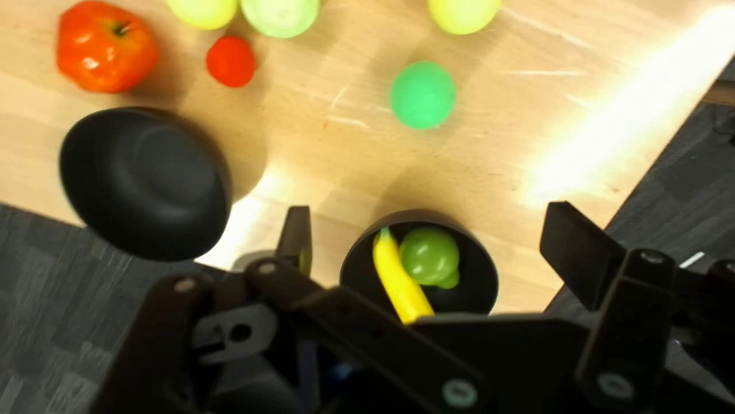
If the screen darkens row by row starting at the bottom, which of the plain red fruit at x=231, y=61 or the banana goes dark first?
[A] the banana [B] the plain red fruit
A
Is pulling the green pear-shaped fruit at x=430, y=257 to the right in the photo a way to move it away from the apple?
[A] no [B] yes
B
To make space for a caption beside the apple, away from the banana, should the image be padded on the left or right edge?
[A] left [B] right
A
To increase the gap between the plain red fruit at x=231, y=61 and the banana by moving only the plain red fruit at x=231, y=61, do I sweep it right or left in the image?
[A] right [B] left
B
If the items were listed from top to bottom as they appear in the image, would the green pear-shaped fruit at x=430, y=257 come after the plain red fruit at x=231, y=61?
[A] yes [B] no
A
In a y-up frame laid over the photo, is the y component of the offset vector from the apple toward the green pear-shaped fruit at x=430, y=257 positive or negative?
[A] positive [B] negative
B
